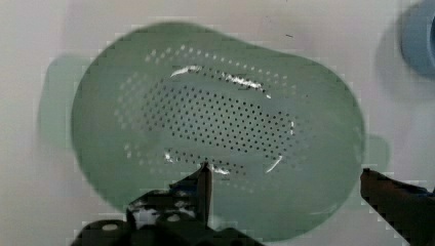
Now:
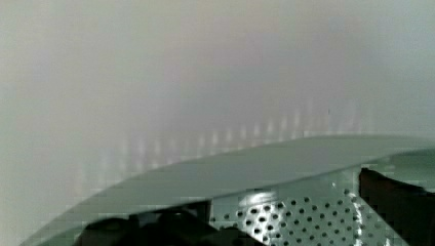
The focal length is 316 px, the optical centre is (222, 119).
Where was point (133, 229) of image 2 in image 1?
on the gripper
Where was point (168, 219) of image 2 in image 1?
on the gripper
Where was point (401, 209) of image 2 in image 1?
on the gripper
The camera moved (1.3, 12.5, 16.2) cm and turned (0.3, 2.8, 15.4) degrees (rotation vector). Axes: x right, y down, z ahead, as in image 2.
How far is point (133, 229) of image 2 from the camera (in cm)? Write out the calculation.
Same point in image 1: it moves with the camera, so can't triangulate
Estimated depth ~ 9.7 cm
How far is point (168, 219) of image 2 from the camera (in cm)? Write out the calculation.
Same point in image 1: it moves with the camera, so can't triangulate
Estimated depth ~ 10.2 cm
